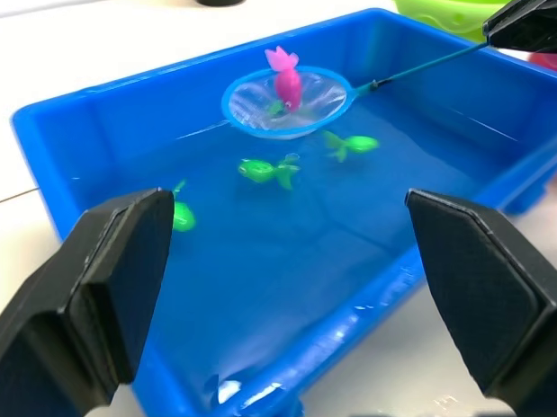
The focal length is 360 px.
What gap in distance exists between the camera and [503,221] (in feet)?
0.23

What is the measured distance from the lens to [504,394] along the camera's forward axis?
0.07 meters

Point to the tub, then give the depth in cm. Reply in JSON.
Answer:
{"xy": [97, 135], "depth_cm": 22.0}

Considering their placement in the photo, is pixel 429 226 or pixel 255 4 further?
pixel 255 4

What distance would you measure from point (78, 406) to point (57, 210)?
0.375ft

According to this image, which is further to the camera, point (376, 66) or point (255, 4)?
point (255, 4)

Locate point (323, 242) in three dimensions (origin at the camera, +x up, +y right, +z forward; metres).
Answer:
(-0.019, 0.025, 0.203)

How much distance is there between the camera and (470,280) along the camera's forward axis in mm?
73

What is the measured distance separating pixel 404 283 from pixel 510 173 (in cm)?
9.4

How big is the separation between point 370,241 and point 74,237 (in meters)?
0.17

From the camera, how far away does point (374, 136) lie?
27.0cm

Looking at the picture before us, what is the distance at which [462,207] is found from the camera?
0.250 ft

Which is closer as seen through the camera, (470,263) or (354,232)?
(470,263)

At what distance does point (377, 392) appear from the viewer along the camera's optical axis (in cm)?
14.6

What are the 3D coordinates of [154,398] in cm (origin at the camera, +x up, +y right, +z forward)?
(-5.4, -3.5, 9.9)

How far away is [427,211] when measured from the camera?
0.09 meters

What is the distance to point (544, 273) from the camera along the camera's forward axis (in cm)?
6.1
